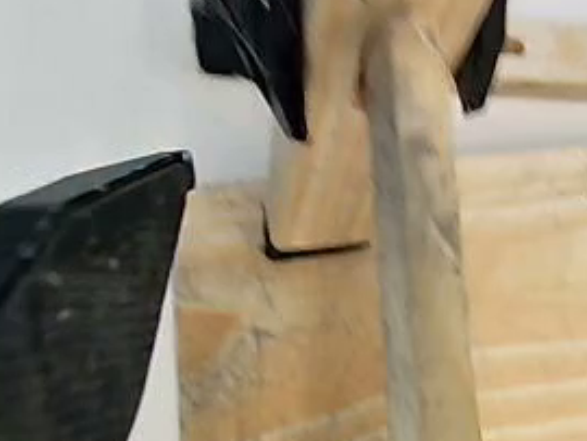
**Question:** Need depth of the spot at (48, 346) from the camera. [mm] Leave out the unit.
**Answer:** 72

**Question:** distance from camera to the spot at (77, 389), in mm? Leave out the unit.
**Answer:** 78

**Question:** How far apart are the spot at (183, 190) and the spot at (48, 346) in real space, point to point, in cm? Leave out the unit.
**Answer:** 3.8

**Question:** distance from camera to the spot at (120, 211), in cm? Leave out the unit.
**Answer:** 8.5

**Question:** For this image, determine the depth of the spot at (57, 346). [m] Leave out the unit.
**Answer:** 0.073

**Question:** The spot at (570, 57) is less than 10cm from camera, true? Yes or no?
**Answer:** No

